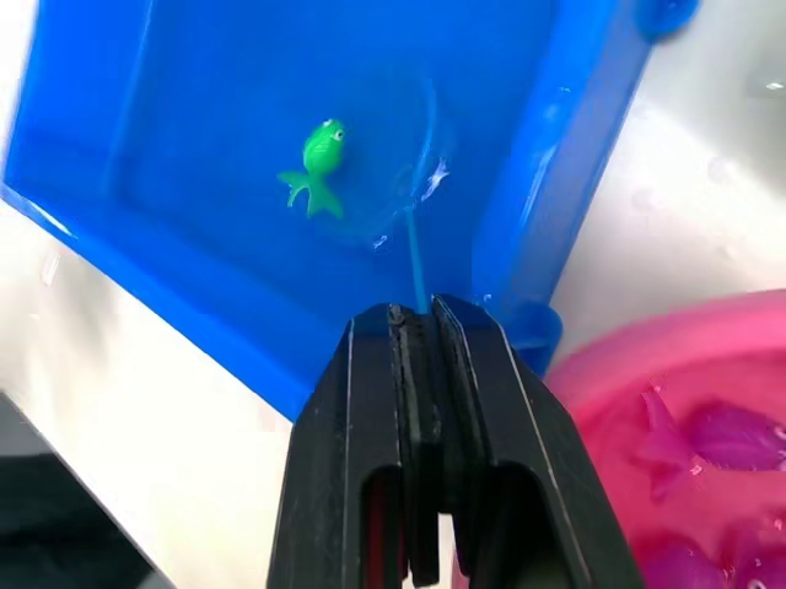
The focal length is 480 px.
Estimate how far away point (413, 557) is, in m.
0.063
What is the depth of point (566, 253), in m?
0.156
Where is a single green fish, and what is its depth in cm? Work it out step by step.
Position in the image: (316, 161)
Edges: (310, 216), (313, 131)
Size in the image = √((313 − 310)² + (216 − 131)²) = 85 px
Physical size ≈ 3.2 cm
Depth = focal length × physical size ÷ size in the image = 480 × 3.2 ÷ 85 = 18.1 cm
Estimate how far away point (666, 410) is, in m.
0.134
